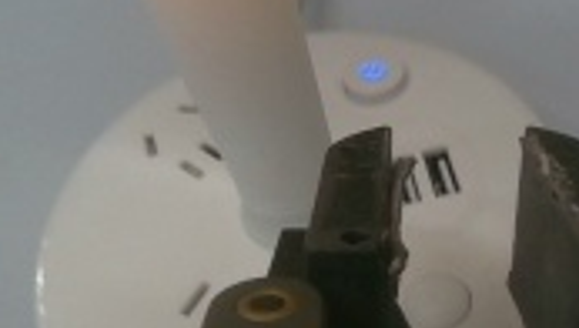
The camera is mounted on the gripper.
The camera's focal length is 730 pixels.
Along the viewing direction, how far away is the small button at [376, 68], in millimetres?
178 millimetres
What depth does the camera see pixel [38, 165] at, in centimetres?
22.5 centimetres
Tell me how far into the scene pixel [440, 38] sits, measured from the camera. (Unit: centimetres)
22.7 centimetres
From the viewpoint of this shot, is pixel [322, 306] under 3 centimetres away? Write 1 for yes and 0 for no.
0
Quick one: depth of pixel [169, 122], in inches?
7.2 inches
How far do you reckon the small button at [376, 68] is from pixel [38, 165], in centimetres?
10.8 centimetres
